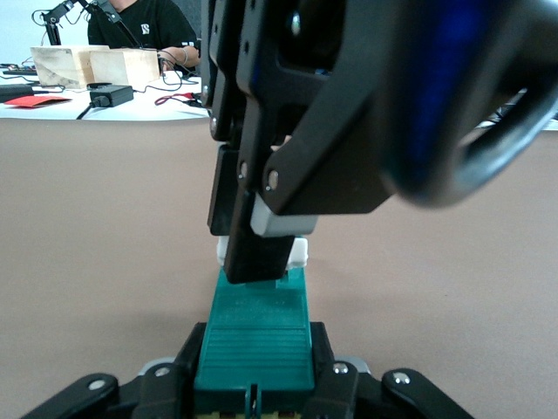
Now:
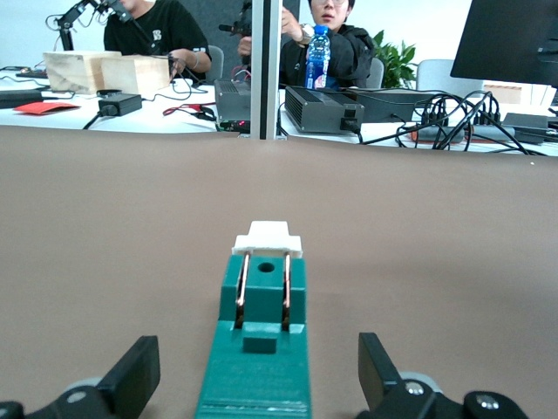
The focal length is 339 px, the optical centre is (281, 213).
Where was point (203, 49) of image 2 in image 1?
[192, 43]
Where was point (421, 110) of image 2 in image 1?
hidden
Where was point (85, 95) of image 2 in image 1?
[75, 89]
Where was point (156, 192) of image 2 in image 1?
[153, 172]
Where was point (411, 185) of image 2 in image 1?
hidden
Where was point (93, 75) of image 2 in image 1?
[82, 69]
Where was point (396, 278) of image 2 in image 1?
[386, 236]
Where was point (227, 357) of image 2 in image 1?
[231, 292]
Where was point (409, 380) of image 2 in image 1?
on the gripper
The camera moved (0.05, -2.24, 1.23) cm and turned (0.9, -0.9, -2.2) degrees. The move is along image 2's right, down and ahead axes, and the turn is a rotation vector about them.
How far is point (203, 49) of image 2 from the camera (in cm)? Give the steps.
In image 1: (192, 43)
Lens distortion: small
With the camera's turn undone = (192, 43) rotated by (-0.9, 0.9, 2.2) degrees = (205, 47)
Shift in x = 205 - 203 = 2 px, too small to triangulate
Estimated depth ≈ 162.5 cm
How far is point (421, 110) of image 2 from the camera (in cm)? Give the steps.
In image 1: hidden, so can't triangulate
Estimated depth ≈ 77.2 cm
